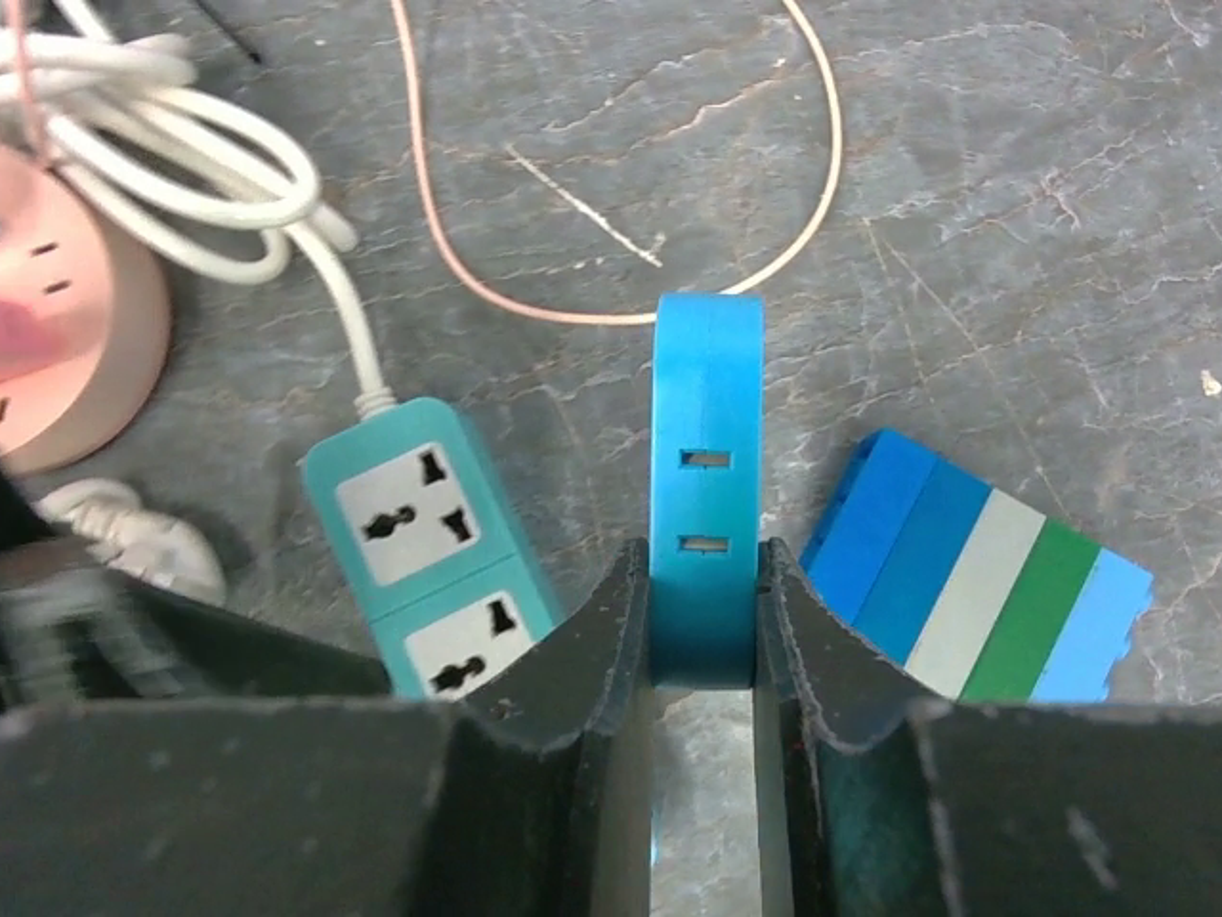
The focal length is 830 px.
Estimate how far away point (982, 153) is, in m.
0.297
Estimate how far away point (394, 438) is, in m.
0.248
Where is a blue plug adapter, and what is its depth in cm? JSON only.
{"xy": [424, 530], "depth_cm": 24.6}
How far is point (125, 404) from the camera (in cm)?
26.6
